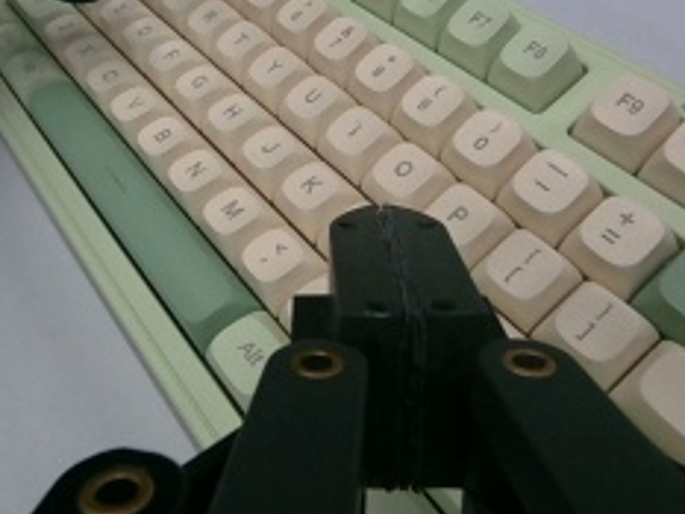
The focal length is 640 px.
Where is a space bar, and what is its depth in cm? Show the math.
Pixel: (204, 292)
Edges: (113, 227), (162, 190)
Span in pixels = √((162 − 113)² + (227 − 190)²) = 61 px
Real span ≈ 1.6 cm
Distance = focal length × real span ÷ span in pixels = 640 × 1.6 ÷ 61 = 16.8 cm
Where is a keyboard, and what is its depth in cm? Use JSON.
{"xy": [292, 77], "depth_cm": 18.6}
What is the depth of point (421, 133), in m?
0.163
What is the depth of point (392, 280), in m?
0.082
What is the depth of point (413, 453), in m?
0.075
